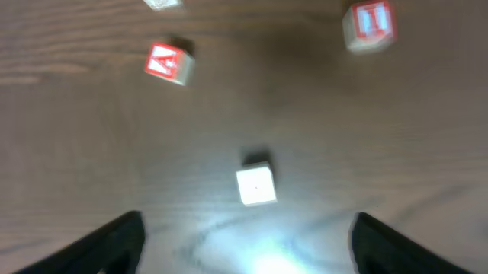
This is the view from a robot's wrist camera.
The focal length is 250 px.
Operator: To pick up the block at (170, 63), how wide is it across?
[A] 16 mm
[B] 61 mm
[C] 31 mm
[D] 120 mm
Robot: C
